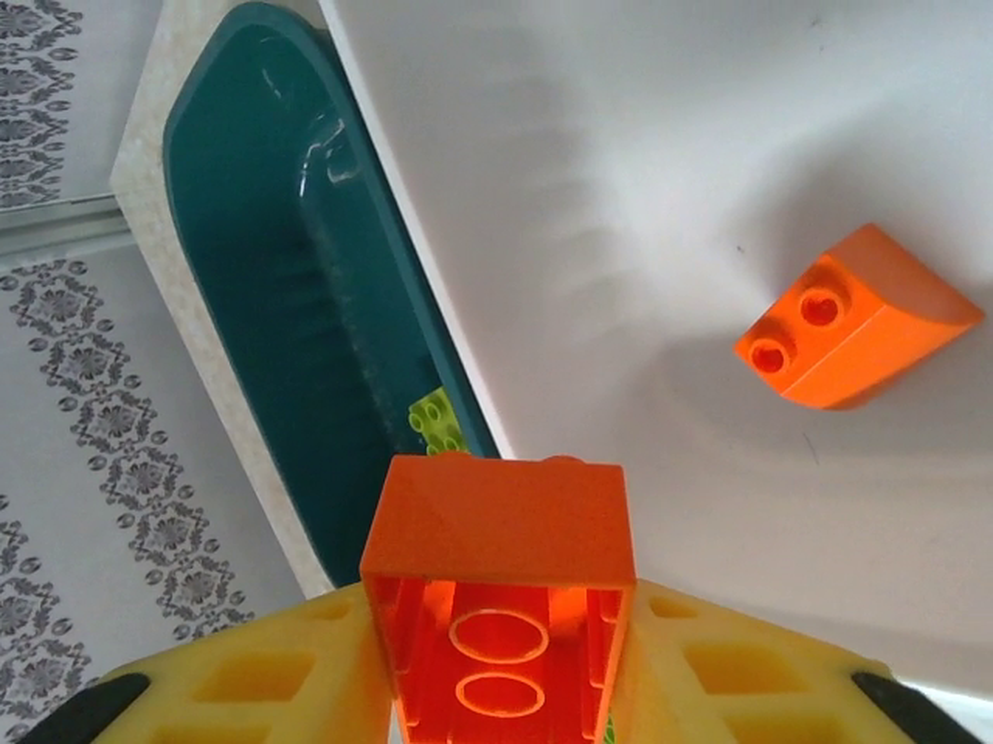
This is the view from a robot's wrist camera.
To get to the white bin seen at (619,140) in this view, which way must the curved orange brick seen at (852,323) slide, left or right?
Left

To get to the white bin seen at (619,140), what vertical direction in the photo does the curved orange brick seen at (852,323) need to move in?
Up

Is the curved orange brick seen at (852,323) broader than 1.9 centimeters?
Yes

